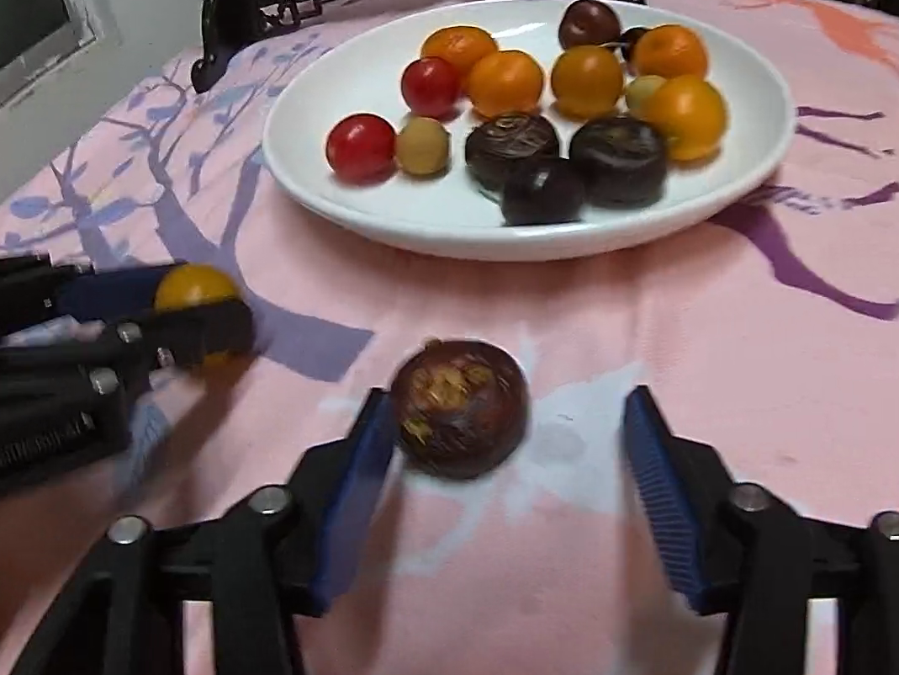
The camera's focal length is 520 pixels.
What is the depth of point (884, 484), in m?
0.115
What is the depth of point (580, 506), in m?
0.126
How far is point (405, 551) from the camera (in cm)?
12.0
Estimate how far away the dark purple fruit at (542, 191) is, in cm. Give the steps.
Real span: about 2.8 cm
Endpoints: (503, 191), (584, 191)
Apparent span = 584 - 503 = 81 px
Depth = focal length * real span / apparent span = 520 * 2.8 / 81 = 18.0 cm
